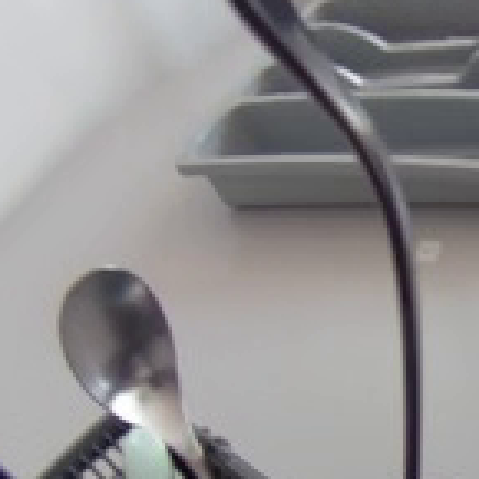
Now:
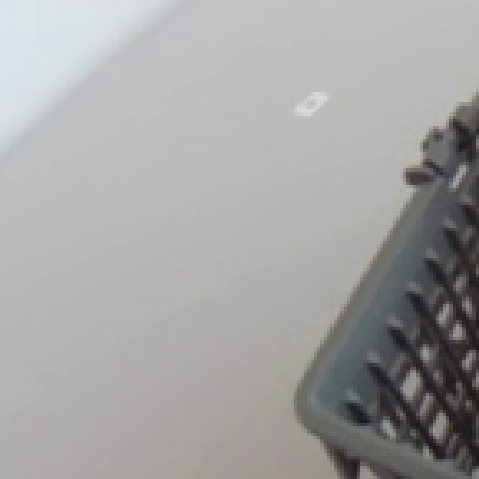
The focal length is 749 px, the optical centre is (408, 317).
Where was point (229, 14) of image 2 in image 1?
out of view
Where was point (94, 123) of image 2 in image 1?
out of view
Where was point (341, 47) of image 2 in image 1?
out of view
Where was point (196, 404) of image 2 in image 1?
out of view
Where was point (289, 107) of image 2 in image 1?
out of view
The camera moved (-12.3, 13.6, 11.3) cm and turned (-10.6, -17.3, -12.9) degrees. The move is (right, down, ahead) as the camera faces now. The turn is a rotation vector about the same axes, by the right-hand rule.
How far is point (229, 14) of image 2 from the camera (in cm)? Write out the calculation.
In image 1: out of view, so can't triangulate
Estimated depth ~ 52.0 cm
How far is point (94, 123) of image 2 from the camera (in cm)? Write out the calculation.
In image 1: out of view, so can't triangulate
Estimated depth ~ 48.8 cm
